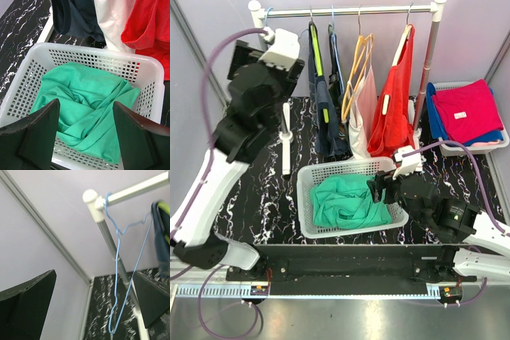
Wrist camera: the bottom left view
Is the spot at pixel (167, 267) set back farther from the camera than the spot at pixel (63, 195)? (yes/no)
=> No.
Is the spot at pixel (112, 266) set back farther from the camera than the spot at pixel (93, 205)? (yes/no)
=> Yes.
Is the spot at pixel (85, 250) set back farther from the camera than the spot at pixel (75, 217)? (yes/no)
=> Yes.
